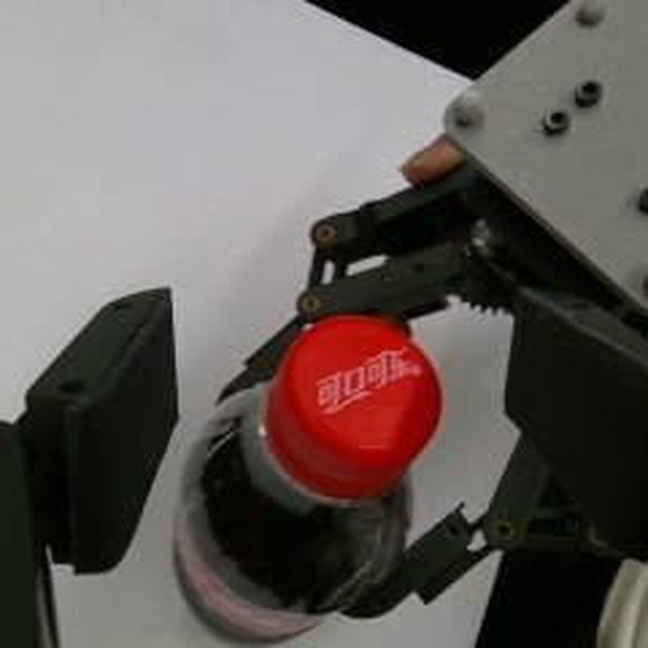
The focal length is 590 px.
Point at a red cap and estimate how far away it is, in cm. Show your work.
Location: (355, 392)
Edge pixels: (311, 490), (392, 328)
Span in pixels = sqrt((392 - 311)^2 + (490 - 328)^2) = 181 px
Physical span ≈ 3.5 cm
Distance from the camera = focal length * physical span / span in pixels = 590 * 3.5 / 181 = 11.4 cm
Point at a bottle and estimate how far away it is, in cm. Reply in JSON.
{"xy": [295, 508], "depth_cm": 12.7}
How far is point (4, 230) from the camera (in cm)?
31.8
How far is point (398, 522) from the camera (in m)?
0.15
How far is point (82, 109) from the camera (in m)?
0.38
